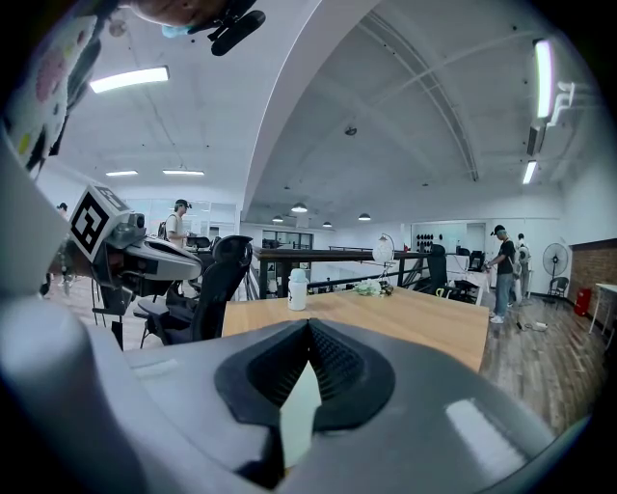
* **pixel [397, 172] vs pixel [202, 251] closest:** Pixel [202, 251]
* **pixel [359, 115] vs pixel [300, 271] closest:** Pixel [300, 271]
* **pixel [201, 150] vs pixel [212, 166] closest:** Pixel [201, 150]
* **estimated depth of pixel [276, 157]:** 11.9 ft
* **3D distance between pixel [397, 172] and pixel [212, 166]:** 19.3 ft
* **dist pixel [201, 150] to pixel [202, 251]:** 11.2 ft
